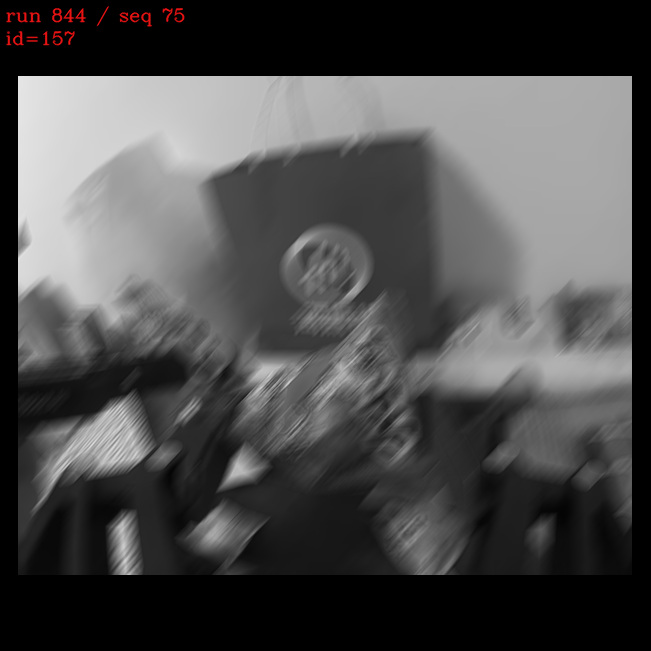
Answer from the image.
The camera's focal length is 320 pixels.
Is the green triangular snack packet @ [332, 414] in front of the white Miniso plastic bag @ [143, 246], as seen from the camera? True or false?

True.

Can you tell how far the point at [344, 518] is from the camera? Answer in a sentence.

The distance from the camera to the point at [344, 518] is 25.4 cm.

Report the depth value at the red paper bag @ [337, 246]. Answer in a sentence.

From the viewpoint of this photo, the red paper bag @ [337, 246] is 30.7 cm away.

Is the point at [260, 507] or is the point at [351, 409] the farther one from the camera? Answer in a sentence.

Seen from the camera, of the point at [260, 507] and the point at [351, 409] the further one is the point at [260, 507].

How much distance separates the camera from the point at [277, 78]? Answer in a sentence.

The point at [277, 78] has a depth from the camera of 29.9 cm.

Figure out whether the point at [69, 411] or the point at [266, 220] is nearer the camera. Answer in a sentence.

In the depth comparison of the point at [266, 220] and the point at [69, 411], the closer one is the point at [69, 411].

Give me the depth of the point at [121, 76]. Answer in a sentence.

The camera is separated from the point at [121, 76] by 31.0 cm.

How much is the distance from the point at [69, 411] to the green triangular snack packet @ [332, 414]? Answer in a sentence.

The direct distance between the point at [69, 411] and the green triangular snack packet @ [332, 414] works out to 10.0 cm.

